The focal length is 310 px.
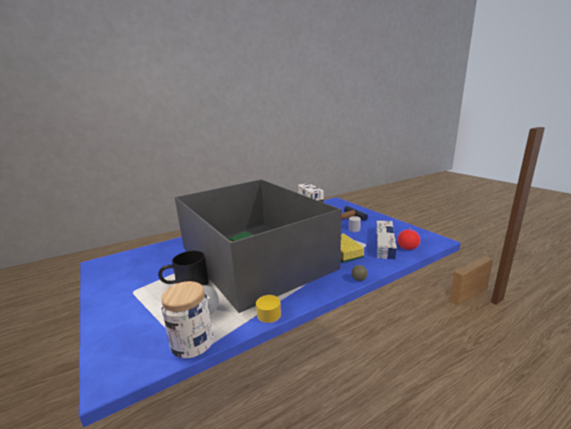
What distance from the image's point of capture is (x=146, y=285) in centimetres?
80.8

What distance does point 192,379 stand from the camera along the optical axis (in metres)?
1.574

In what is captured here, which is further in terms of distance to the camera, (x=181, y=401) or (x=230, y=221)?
(x=181, y=401)

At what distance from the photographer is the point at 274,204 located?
3.439ft

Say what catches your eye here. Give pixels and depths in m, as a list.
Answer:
- box (385,240): 0.904 m
- mug (189,271): 0.746 m
- cylinder (268,308): 0.644 m
- jar (186,319): 0.540 m

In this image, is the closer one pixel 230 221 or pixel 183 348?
pixel 183 348

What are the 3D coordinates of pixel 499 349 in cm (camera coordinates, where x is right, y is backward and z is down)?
(113.2, -166.4, 71.1)

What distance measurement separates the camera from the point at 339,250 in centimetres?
81.6

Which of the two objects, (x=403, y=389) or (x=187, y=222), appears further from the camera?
(x=403, y=389)

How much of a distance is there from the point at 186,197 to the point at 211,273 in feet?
0.927

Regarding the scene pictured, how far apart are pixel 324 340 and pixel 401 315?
1.743 feet

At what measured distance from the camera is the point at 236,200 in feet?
3.464

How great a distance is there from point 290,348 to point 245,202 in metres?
1.034

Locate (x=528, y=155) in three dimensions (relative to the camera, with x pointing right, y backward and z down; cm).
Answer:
(128.7, -166.2, -30.9)

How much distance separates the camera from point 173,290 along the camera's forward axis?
0.571 metres

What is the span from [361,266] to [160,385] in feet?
1.622

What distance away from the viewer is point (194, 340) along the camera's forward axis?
1.833ft

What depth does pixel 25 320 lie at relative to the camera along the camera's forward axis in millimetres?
2070
